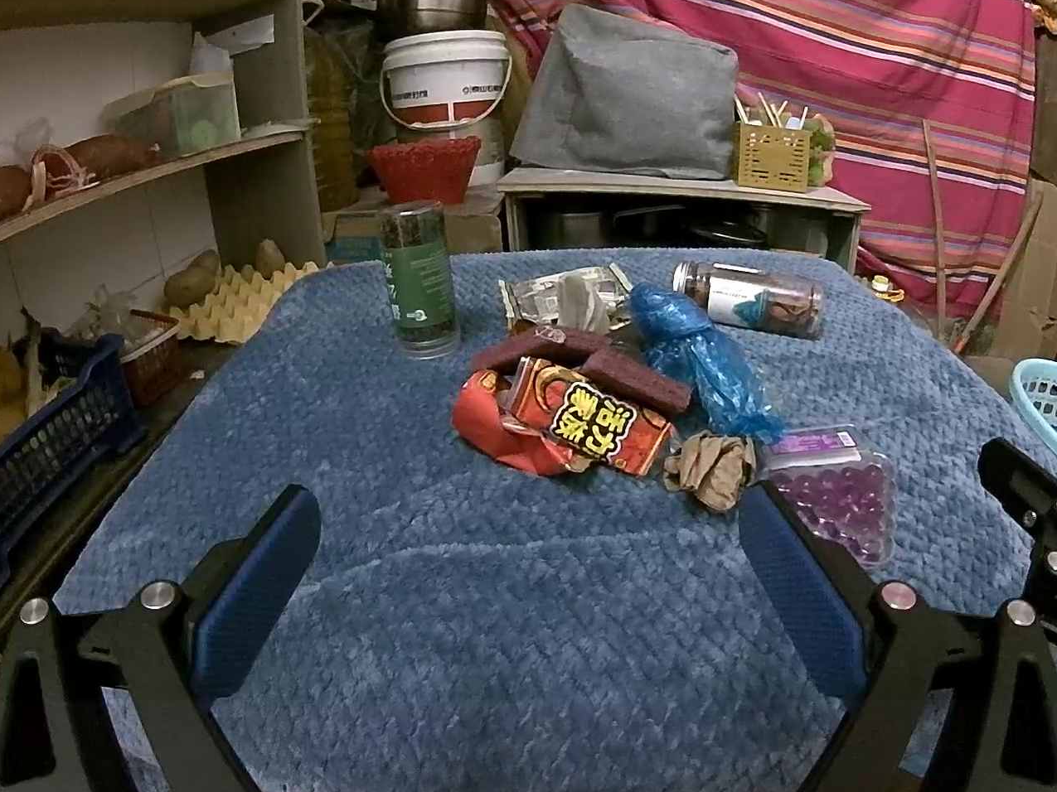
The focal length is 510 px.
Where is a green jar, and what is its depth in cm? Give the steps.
Position in the image: (421, 273)
Opposite edges: (407, 203), (429, 354)
Span in pixels = sqrt((429 - 407)^2 + (354 - 203)^2) = 153 px
Actual span ≈ 12.9 cm
Distance from the camera = focal length * actual span / span in pixels = 510 * 12.9 / 153 = 43.0 cm
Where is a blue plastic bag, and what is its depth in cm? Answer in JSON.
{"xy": [700, 358], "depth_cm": 29.5}
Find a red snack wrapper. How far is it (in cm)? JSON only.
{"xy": [566, 427], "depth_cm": 30.3}
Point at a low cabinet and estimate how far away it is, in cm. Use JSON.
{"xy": [683, 209], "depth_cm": 107.8}
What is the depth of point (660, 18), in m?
1.086
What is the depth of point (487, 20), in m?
1.139
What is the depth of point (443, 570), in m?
0.235
